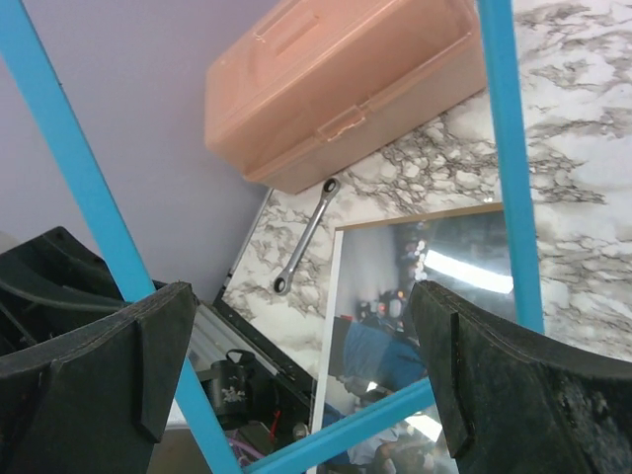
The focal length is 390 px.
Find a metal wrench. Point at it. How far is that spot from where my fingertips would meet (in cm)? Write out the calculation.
Where the fingertips would meet: pixel (302, 290), depth ≈ 14.9 cm
Metal wrench: pixel (332, 185), depth ≈ 69.8 cm
Forward = object depth - fingertip depth = 69.8 - 14.9 = 54.9 cm
Right of the fingertips ≈ 3.1 cm
Down from the fingertips ≈ -11.6 cm
Straight-line distance = √(forward² + right² + down²) = √(54.9² + 3.1² + (-11.6)²) = 56.2 cm
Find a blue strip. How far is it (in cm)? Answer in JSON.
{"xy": [497, 17], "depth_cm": 27.0}
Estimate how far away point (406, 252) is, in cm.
56.6
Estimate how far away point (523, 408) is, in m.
0.07
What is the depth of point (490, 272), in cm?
48.2
